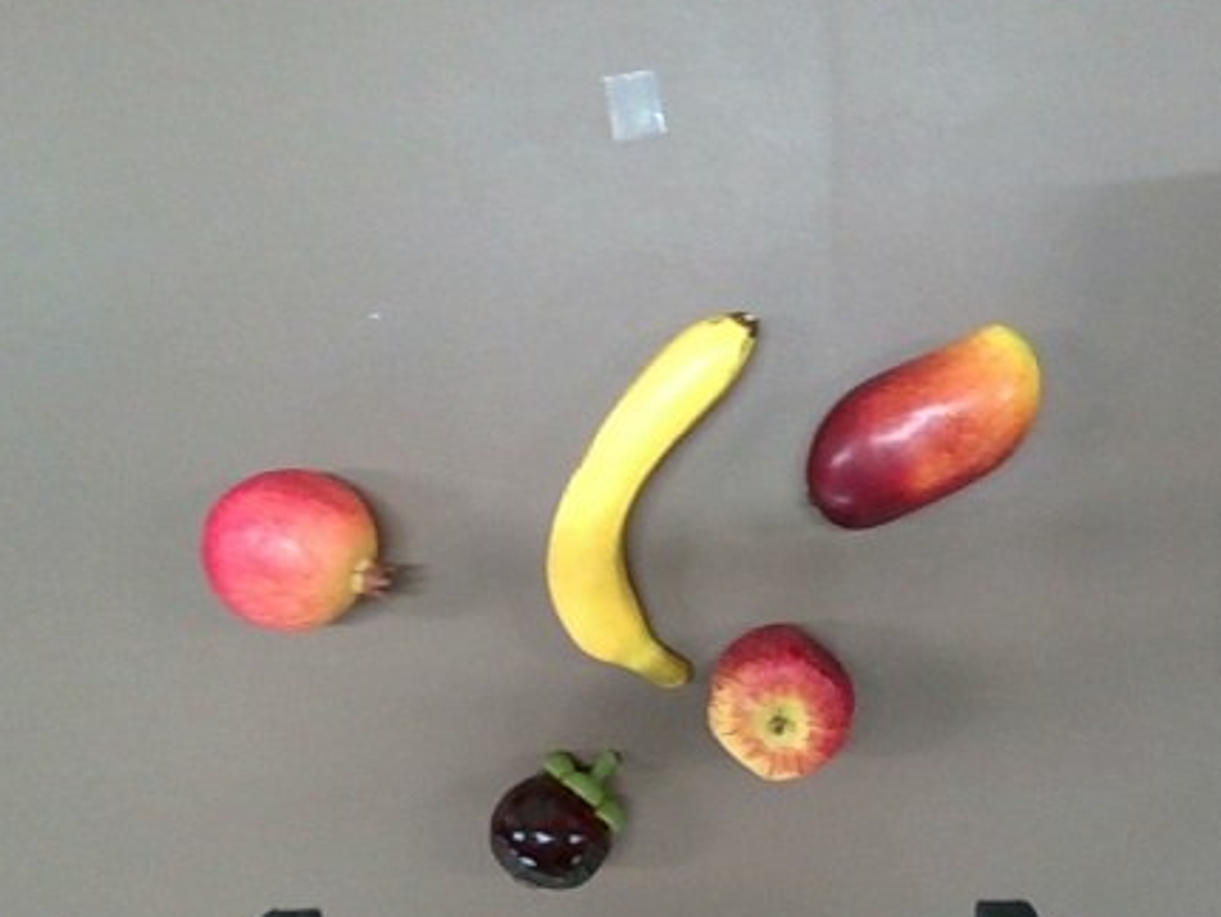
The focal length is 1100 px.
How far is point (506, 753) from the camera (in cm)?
58.9
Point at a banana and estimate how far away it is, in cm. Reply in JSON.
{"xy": [702, 359], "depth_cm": 50.7}
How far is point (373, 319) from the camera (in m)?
0.544
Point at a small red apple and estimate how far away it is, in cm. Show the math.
Position in the image: (779, 714)
Endpoints: (727, 649), (834, 755)
Apparent span = √((834 - 727)² + (755 - 649)²) = 151 px
True span ≈ 7.1 cm
Distance = focal length · true span / apparent span = 1100 · 7.1 / 151 = 51.7 cm
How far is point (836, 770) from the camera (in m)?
0.583
